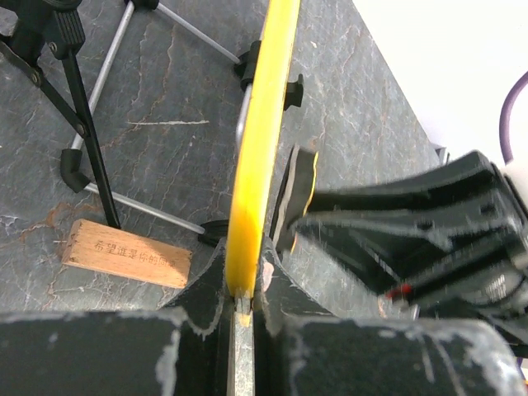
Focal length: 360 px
The sideways correction needed to align the end effector with the wooden block at (126, 252) is 6.9 cm left.
Only counting the approach direction, the wooden block at (126, 252) is forward of the fingertip plane by 2.8 cm.
